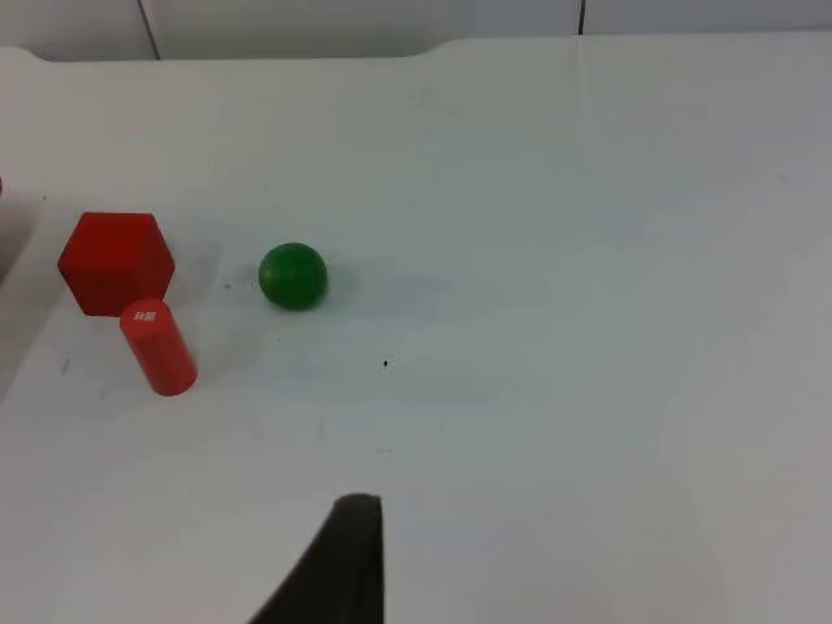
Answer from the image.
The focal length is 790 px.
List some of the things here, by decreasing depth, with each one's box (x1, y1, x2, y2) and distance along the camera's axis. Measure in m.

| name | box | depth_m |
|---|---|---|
| green ball | [259, 242, 328, 309] | 0.499 |
| red cube | [58, 212, 174, 316] | 0.491 |
| red cylinder | [120, 299, 198, 396] | 0.441 |

